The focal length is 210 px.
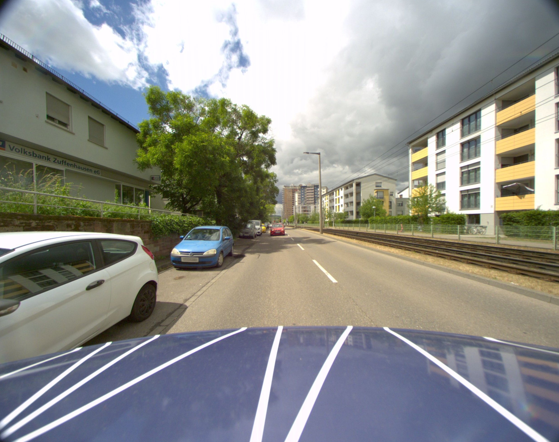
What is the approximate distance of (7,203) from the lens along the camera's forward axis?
13.4 ft

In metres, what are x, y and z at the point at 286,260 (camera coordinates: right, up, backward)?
(0.31, -1.67, -8.64)

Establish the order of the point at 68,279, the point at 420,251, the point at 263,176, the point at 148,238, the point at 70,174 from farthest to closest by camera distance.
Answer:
the point at 263,176, the point at 70,174, the point at 420,251, the point at 148,238, the point at 68,279

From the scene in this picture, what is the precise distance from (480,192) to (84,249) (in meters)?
30.6

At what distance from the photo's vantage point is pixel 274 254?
10.7 meters

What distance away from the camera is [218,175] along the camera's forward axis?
36.5ft

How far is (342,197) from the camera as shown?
6929 centimetres

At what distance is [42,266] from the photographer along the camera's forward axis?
2.09 meters

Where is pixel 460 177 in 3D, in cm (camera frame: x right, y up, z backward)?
(2094, 494, -2358)

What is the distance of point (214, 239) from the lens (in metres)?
8.79

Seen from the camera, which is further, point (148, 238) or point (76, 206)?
point (148, 238)

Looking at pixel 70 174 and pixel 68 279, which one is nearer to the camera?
pixel 68 279

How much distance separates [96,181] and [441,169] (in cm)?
3500

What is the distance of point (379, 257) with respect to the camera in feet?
28.3

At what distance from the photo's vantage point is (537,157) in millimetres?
16593

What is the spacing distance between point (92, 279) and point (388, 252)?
1071cm

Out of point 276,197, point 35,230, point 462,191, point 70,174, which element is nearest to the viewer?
point 35,230

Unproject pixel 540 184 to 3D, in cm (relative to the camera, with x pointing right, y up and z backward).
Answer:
(2101, 291, -1637)

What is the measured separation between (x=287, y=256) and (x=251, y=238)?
481 inches

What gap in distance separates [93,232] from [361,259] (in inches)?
344

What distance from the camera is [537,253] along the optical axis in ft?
31.4

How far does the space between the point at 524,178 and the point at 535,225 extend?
596 cm

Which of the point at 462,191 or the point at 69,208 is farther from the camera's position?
the point at 462,191
